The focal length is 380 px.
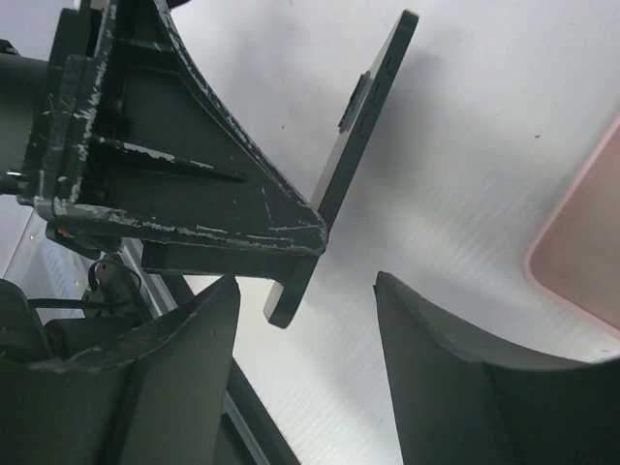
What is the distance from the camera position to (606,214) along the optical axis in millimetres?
151

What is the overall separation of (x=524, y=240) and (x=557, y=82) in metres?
0.07

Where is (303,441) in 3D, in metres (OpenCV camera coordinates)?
(-0.004, 0.118, 0.217)

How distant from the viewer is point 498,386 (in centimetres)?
5.3

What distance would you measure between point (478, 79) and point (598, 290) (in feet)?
0.37

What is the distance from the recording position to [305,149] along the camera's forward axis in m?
0.25

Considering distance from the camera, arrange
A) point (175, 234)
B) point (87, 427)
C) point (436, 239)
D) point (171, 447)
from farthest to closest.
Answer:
point (436, 239)
point (175, 234)
point (171, 447)
point (87, 427)

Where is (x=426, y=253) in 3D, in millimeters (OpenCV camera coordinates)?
(59, 8, 192)

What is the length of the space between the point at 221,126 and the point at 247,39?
20.7cm

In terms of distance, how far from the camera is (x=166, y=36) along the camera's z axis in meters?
0.12

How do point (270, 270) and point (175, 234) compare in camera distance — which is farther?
point (270, 270)

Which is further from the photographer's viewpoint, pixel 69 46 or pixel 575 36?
pixel 575 36

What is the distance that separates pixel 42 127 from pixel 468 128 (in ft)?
0.59

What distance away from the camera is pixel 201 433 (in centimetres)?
9.7

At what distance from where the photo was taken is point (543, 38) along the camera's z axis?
175mm

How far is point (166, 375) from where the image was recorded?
7.4 cm

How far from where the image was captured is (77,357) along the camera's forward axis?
69 mm

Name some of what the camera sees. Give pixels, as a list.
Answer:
- phone (374,115)
